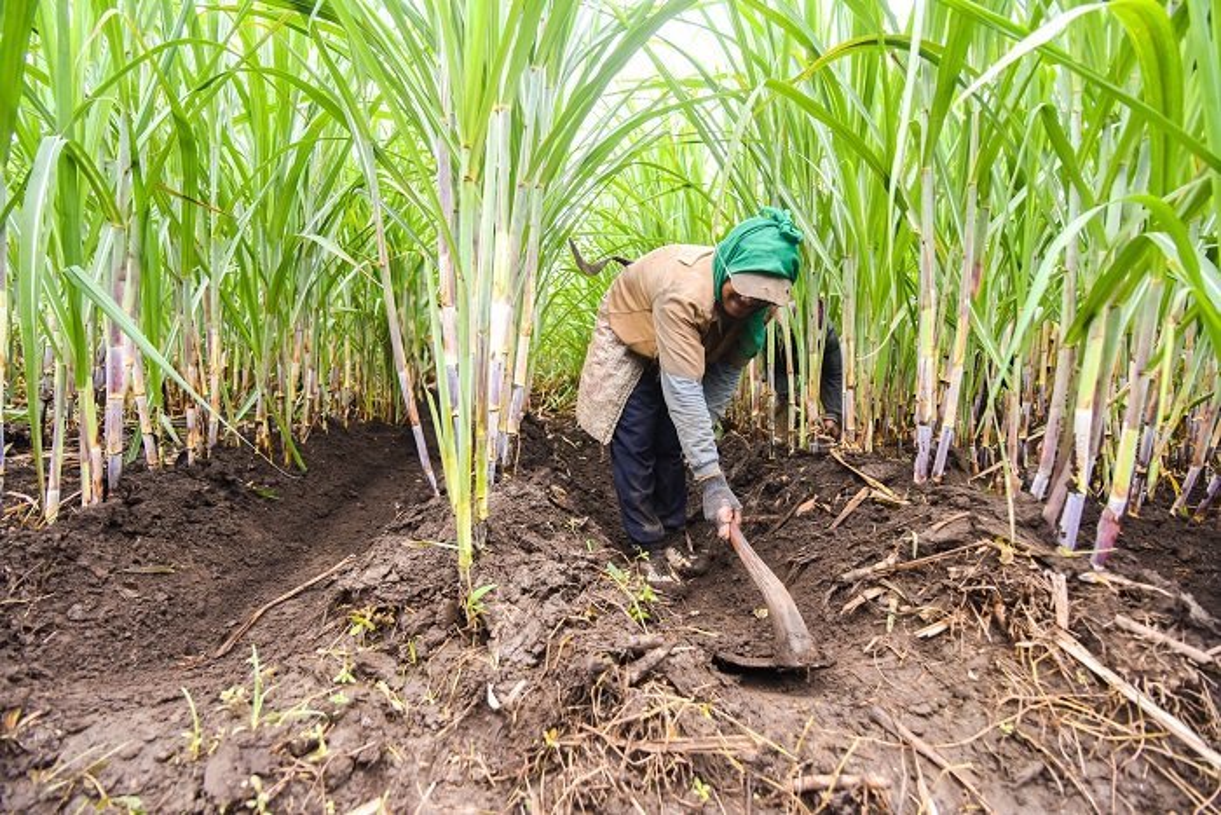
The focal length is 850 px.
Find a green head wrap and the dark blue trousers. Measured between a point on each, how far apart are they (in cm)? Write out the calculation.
Green head wrap: pixel (757, 257), depth ≈ 225.4 cm
Dark blue trousers: pixel (649, 465), depth ≈ 284.8 cm
Gap across the image ≈ 64.4 cm
Depth gap = 284.8 - 225.4 = 59.4 cm
Distance = √(gap across the image² + depth gap²) = √(64.4² + 59.4²) = 87.6 cm
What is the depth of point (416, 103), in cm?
178.4
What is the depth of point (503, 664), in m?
1.501
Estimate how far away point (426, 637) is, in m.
1.563
